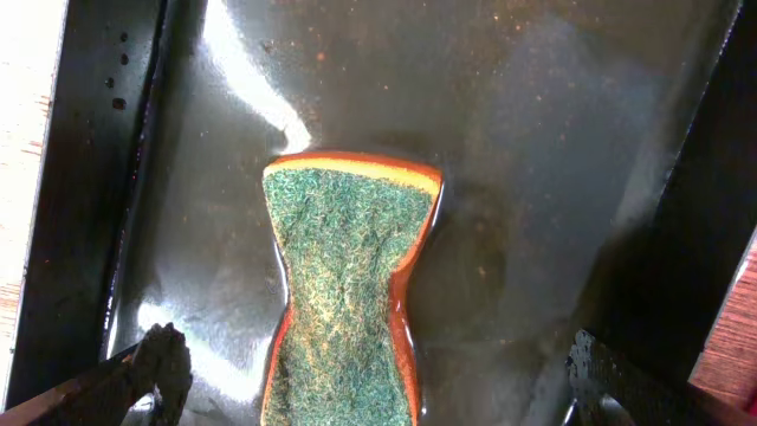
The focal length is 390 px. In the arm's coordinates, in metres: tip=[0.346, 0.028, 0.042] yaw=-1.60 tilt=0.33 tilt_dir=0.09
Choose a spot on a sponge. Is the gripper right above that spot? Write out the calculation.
Sponge: pixel (350, 201)
Spot straight below the gripper: (379, 316)
Error right in the picture ~ -0.008 m
Error up in the picture ~ 0.035 m
Picture right, in the arm's axes = (cos(yaw), sin(yaw)) = (cos(-1.60), sin(-1.60)) = (-0.029, -1.000)
Picture up, in the arm's axes = (-sin(yaw), cos(yaw)) = (1.000, -0.029)
Move = error right * picture right + error up * picture up = -0.008 * (-0.029, -1.000) + 0.035 * (1.000, -0.029) = (0.035, 0.007) m
Goal = tip + move = (0.346, 0.028) + (0.035, 0.007) = (0.381, 0.035) m
Length of the move = sqrt(0.035**2 + 0.007**2) = 0.036 m
Lined up (within 0.02 m)? 0.036 >= 0.02, so no
